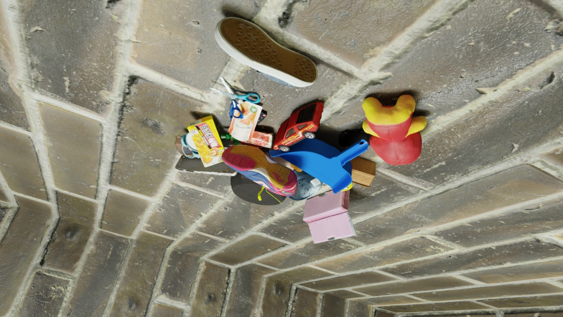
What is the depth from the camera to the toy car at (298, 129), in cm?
104.1
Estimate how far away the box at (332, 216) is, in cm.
144.7
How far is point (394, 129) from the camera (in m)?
0.929
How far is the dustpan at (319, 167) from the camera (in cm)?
109.5
